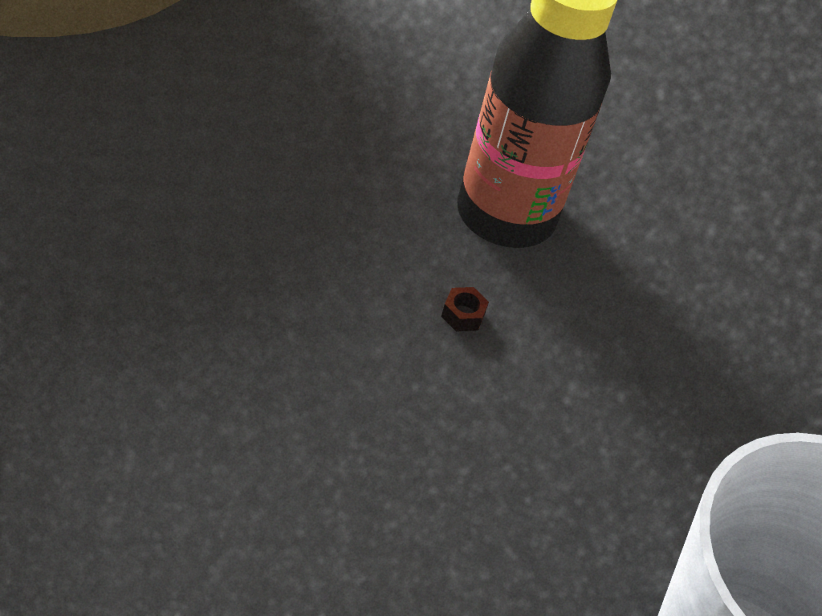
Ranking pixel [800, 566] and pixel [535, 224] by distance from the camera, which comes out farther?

pixel [535, 224]

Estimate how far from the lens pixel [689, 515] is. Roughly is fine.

429 mm

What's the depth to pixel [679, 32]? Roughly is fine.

621 mm

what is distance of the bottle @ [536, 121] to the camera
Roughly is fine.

446 mm

